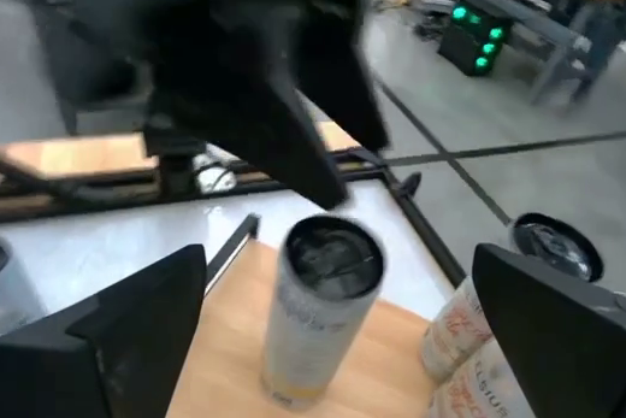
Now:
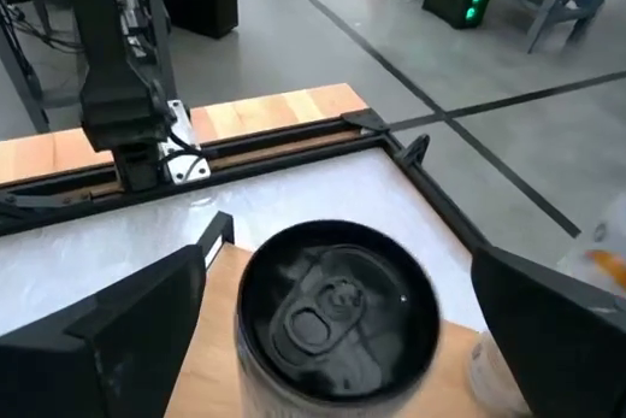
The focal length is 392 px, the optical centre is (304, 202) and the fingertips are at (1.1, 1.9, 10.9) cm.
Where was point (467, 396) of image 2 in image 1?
[418, 365]
